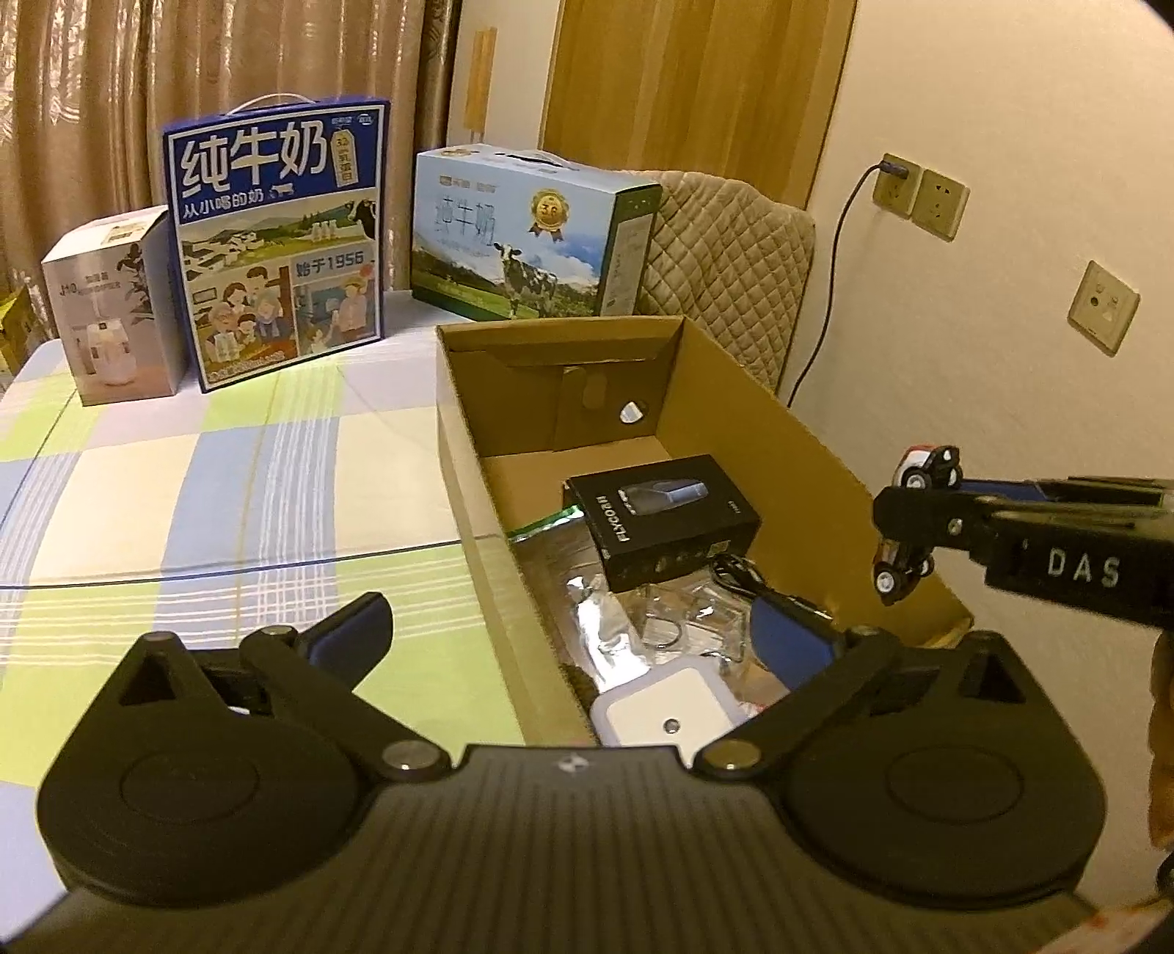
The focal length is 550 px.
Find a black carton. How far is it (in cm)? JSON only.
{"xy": [658, 521], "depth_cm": 37.8}
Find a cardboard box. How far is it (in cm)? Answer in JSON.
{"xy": [532, 398], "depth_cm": 45.1}
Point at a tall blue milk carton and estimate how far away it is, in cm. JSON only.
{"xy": [275, 197], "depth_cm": 42.3}
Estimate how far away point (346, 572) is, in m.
0.365
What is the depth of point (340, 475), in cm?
43.7
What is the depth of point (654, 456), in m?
0.514
